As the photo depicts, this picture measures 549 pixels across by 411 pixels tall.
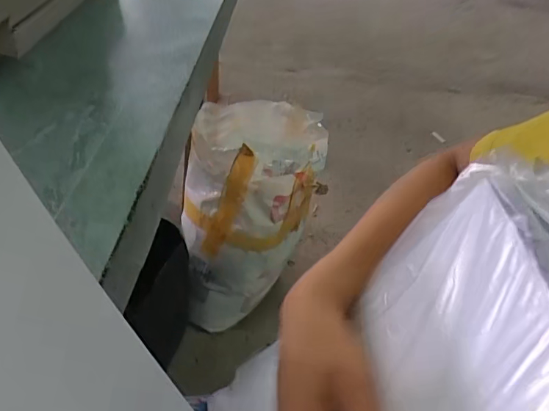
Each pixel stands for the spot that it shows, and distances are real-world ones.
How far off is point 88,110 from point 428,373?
460mm

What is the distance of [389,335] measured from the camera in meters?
0.258

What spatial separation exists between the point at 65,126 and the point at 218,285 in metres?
0.786

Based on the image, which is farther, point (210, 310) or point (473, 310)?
point (210, 310)

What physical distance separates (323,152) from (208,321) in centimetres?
57.0

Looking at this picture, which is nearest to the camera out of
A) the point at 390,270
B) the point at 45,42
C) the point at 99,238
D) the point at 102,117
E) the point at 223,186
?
the point at 390,270

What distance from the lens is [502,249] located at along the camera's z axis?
209 mm

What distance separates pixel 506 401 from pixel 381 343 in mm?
89

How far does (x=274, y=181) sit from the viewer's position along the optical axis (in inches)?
39.33

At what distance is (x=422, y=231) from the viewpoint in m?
0.259

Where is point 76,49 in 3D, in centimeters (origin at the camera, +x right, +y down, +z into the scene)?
(-27.5, -21.6, 61.0)

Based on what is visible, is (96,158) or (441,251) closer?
(441,251)

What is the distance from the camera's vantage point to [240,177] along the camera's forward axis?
3.330 ft

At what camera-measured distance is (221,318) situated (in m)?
1.268

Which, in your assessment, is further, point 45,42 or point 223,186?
point 223,186

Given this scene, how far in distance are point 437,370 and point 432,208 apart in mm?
85

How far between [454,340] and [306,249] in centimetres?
139.2

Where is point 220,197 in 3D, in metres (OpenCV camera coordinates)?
(-0.130, -0.020, 1.066)

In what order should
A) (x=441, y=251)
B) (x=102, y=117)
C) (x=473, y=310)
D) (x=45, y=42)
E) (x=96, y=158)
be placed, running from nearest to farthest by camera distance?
(x=473, y=310) → (x=441, y=251) → (x=96, y=158) → (x=102, y=117) → (x=45, y=42)

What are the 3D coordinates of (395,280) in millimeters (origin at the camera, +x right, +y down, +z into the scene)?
(69, 44, 267)

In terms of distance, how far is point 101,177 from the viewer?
450 mm

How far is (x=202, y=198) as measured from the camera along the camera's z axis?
1.105m

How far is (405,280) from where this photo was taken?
0.849 feet
